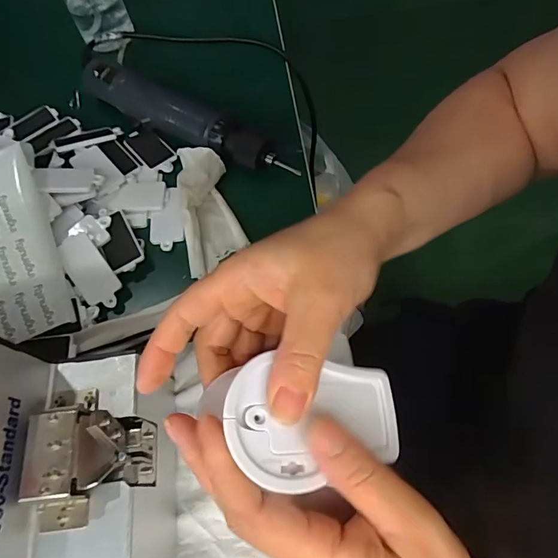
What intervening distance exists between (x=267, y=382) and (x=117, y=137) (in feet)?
1.160

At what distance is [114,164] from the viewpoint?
1.383 ft

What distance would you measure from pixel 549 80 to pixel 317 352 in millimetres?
246

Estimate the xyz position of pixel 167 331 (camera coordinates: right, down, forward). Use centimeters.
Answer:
(-5.7, 2.7, 22.1)

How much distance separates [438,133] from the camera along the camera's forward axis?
0.295 m

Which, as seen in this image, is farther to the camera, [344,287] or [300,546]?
[344,287]

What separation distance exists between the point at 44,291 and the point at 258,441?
0.243m

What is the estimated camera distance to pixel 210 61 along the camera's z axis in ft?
1.643

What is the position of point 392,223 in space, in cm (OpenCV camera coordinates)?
(6.5, -3.2, 24.5)

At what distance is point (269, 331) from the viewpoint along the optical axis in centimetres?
26.3

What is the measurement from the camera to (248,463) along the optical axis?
182mm

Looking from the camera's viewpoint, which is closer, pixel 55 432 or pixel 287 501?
pixel 287 501

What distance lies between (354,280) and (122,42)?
442 millimetres

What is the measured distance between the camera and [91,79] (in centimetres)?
44.9

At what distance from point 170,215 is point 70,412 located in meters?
0.215

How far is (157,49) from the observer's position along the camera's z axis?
0.502m

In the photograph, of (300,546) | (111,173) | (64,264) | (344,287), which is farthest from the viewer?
(111,173)

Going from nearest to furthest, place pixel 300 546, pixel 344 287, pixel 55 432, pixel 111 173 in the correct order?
pixel 300 546, pixel 344 287, pixel 55 432, pixel 111 173

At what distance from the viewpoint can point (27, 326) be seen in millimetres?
334

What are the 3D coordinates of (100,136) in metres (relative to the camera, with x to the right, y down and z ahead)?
(-0.184, -0.146, 0.445)

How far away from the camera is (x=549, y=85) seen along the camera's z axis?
0.923 feet

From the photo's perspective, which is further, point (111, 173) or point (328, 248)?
point (111, 173)

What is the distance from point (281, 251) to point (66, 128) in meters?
0.359
